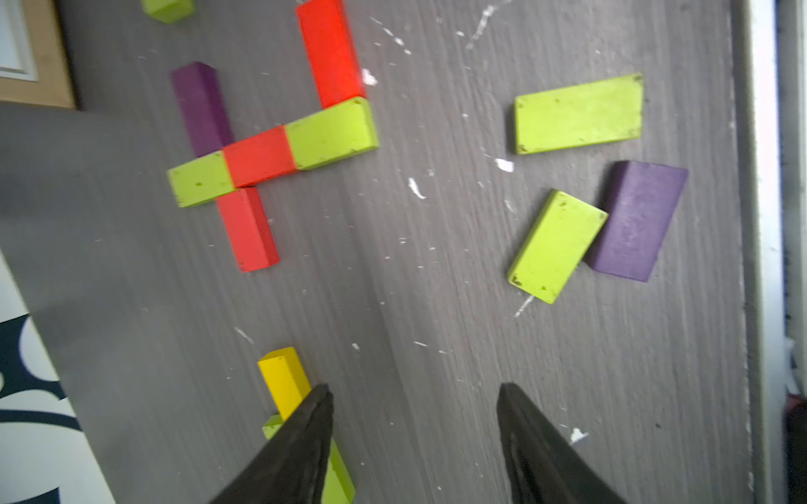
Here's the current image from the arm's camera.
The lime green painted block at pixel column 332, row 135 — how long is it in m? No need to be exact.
~0.06 m.
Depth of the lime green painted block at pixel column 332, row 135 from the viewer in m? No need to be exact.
~0.19 m.
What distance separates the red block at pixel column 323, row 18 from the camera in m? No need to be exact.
~0.18 m.
